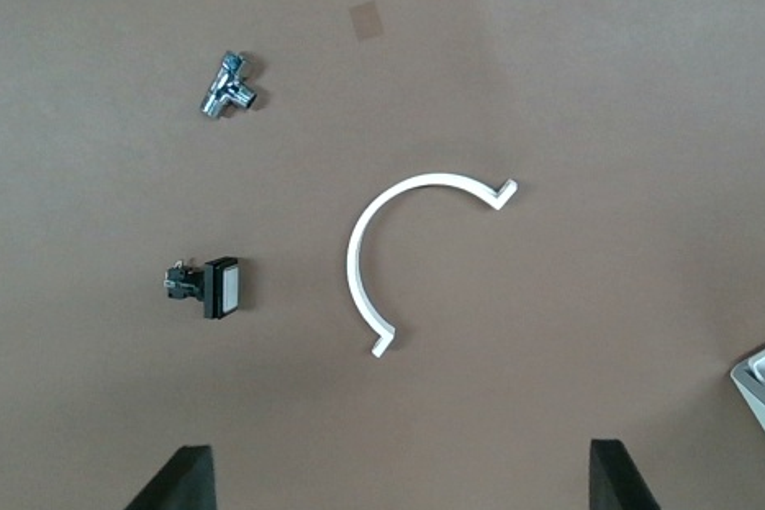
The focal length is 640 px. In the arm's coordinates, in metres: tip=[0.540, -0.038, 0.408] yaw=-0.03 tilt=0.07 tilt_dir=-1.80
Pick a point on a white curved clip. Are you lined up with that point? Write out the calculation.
White curved clip: pixel (497, 199)
Going straight down, the gripper lands at: (440, 214)
Error right in the image ≈ 0.050 m
Error up in the image ≈ 0.015 m
Image right, in the arm's axes = (cos(yaw), sin(yaw)) = (cos(-0.03), sin(-0.03)) = (1.000, -0.030)
Image up, in the arm's axes = (-sin(yaw), cos(yaw)) = (0.030, 1.000)
Move = error right × image right + error up × image up = 0.050 × (1.000, -0.030) + 0.015 × (0.030, 1.000) = (0.050, 0.013) m
Target = tip + move = (0.540, -0.038) + (0.050, 0.013) = (0.590, -0.025) m
Length of the move = √(0.050² + 0.013²) = 0.052 m
Lined up (within 0.02 m)? 0.052 ≥ 0.02, so no
